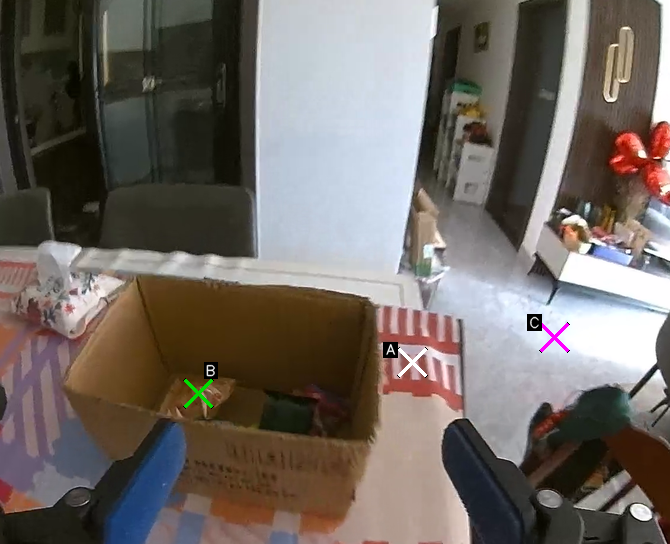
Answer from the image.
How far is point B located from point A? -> ~27.1 cm.
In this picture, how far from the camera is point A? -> ~46.0 cm.
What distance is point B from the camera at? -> ~32.2 cm.
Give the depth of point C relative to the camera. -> ~170.3 cm.
